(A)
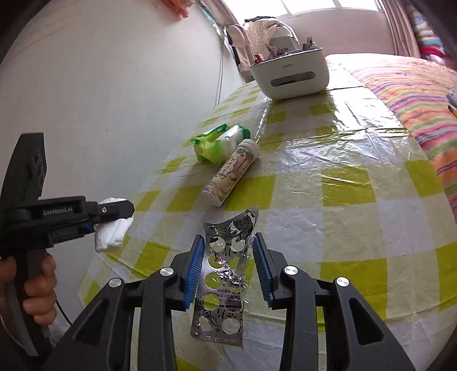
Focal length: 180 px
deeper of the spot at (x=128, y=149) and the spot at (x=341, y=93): spot at (x=128, y=149)
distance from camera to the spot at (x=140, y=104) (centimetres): 61
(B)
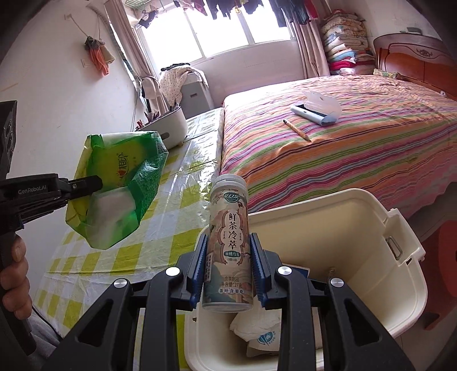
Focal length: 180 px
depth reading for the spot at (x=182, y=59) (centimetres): 204
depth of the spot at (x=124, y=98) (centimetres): 119
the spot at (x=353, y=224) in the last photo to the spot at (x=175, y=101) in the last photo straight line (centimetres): 213
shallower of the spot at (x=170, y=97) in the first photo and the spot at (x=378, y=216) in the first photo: spot at (x=378, y=216) in the first photo
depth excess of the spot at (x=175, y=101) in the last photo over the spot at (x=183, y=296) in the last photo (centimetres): 174
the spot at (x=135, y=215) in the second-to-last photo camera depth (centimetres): 31
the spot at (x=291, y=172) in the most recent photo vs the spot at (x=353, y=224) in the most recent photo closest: spot at (x=353, y=224) in the most recent photo
